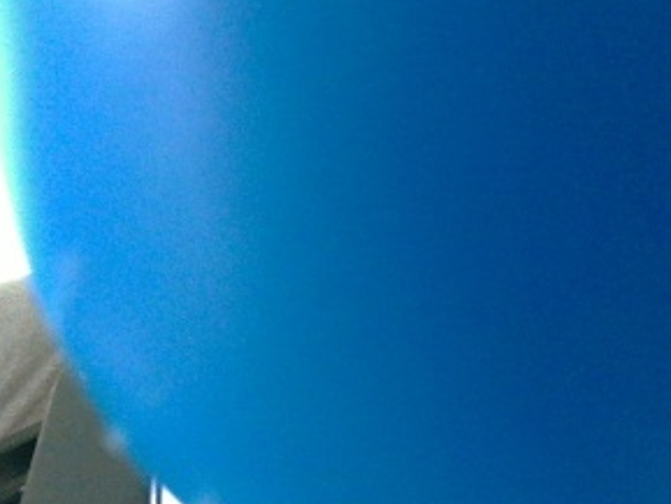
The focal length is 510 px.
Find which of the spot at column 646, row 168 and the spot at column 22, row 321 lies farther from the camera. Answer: spot at column 22, row 321
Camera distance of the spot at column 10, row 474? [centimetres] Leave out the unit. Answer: 7
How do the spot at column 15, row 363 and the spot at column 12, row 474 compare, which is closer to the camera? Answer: spot at column 12, row 474
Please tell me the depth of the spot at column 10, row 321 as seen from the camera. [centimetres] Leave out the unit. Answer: 38
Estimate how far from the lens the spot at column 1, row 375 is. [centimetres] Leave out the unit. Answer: 36
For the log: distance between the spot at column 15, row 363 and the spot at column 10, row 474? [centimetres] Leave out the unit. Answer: 35
